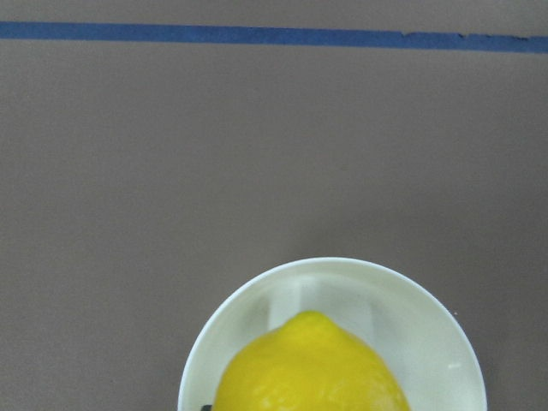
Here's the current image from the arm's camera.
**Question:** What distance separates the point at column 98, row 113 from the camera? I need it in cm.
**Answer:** Approx. 21.9cm.

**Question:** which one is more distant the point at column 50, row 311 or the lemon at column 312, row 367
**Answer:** The point at column 50, row 311.

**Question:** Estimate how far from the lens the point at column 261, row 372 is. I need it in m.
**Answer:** Approx. 0.156m.

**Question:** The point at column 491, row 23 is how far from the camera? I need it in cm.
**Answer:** Approx. 22.2cm.

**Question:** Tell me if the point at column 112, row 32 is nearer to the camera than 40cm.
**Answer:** Yes.

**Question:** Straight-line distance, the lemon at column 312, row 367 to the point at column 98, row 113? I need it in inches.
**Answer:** Approx. 6.8in.

